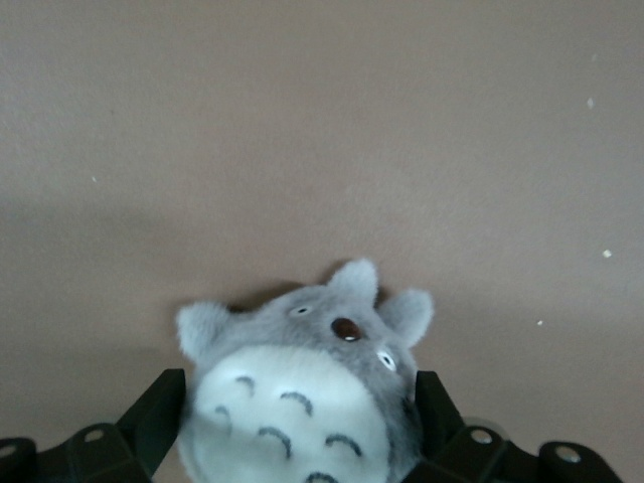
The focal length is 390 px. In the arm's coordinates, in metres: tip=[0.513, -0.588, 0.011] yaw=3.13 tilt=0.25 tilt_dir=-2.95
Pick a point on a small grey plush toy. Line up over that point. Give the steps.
Small grey plush toy: at (300, 397)
Where the gripper would land: (300, 393)
Gap right in the picture ≈ -0.007 m
Gap up in the picture ≈ 0.017 m
Picture right, in the arm's axes = (cos(yaw), sin(yaw)) = (cos(3.13), sin(3.13)) = (-1.000, 0.012)
Picture up, in the arm's axes = (-sin(yaw), cos(yaw)) = (-0.012, -1.000)
Move = gap right * picture right + gap up * picture up = -0.007 * (-1.000, 0.012) + 0.017 * (-0.012, -1.000) = (0.007, -0.017) m
Target = tip + move = (0.513, -0.588) + (0.007, -0.017) = (0.520, -0.605) m
Distance to move = sqrt(0.007^2 + (-0.017)^2) = 0.018 m
Lined up before moving (within 0.02 m)? 0.018 < 0.02, so yes
